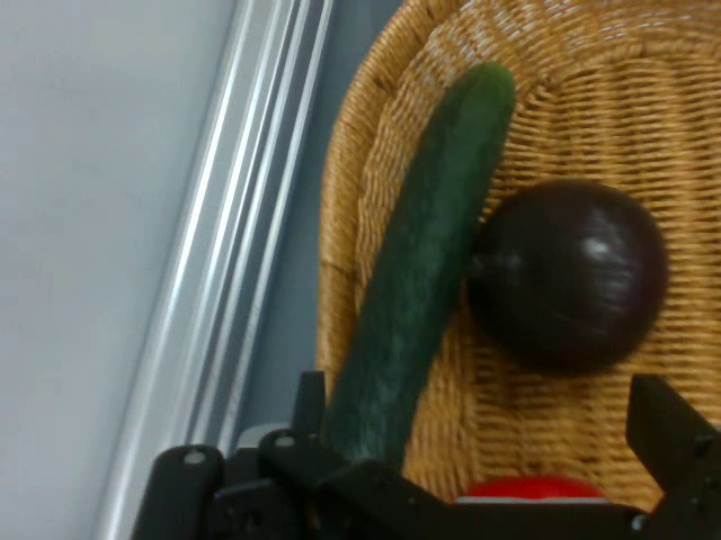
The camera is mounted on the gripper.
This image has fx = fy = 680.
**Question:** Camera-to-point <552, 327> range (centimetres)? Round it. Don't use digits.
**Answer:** Twenty-six centimetres

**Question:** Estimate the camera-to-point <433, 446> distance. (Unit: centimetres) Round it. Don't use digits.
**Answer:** Thirty-one centimetres

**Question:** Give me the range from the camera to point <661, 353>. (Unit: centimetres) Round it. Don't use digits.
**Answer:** Thirty centimetres

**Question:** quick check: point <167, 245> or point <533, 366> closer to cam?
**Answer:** Point <533, 366>

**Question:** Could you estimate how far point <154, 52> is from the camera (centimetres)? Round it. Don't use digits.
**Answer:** Fifty-one centimetres

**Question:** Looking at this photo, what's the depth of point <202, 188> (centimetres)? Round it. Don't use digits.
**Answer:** Fifty-three centimetres

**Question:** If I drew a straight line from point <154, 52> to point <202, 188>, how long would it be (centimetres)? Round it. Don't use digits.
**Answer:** Eleven centimetres

